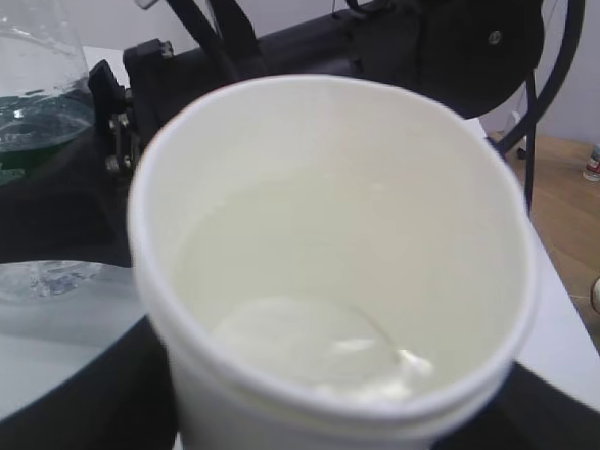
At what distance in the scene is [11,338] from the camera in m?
0.220

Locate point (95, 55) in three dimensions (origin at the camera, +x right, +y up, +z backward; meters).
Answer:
(-0.206, 0.171, -0.500)

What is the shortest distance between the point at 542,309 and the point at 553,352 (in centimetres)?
2.8

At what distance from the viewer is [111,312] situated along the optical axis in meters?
0.239

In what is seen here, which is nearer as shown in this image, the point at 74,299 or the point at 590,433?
the point at 590,433

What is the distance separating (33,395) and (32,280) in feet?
0.194

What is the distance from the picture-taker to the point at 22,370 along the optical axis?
20.9 centimetres

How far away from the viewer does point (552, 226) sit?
5.311 ft

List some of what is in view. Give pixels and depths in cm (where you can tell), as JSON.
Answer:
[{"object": "wooden floor", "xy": [578, 209], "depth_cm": 171.5}, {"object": "cup", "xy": [333, 279]}]

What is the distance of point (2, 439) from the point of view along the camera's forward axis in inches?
2.51

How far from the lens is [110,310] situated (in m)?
0.240

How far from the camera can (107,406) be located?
7.1 cm

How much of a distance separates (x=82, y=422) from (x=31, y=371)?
6.56 inches

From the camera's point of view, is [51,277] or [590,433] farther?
[51,277]

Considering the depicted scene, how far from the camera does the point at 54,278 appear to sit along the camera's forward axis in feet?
0.789

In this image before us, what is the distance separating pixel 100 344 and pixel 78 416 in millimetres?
169

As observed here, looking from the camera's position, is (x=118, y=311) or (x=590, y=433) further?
(x=118, y=311)

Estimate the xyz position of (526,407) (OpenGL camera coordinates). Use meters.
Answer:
(0.032, -0.025, -0.073)
